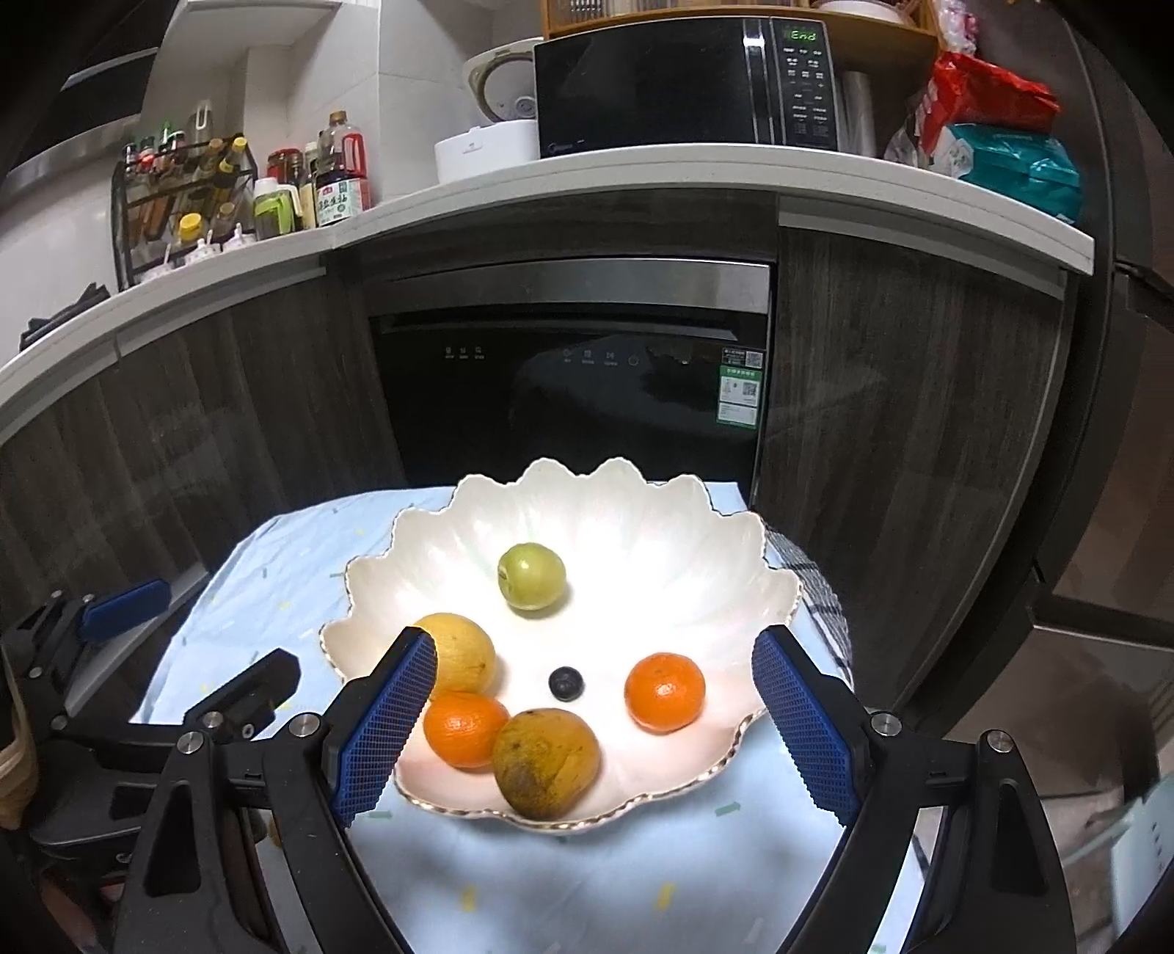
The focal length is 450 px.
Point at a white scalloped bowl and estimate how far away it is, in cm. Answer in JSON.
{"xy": [662, 574], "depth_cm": 32.8}
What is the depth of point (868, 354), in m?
0.361
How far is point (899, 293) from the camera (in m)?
0.314
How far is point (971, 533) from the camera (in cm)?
38.7
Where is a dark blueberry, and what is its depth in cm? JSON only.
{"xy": [564, 684], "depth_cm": 25.3}
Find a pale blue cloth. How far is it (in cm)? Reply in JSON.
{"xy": [715, 869], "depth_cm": 16.3}
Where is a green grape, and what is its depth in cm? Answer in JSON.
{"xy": [532, 574], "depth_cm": 29.6}
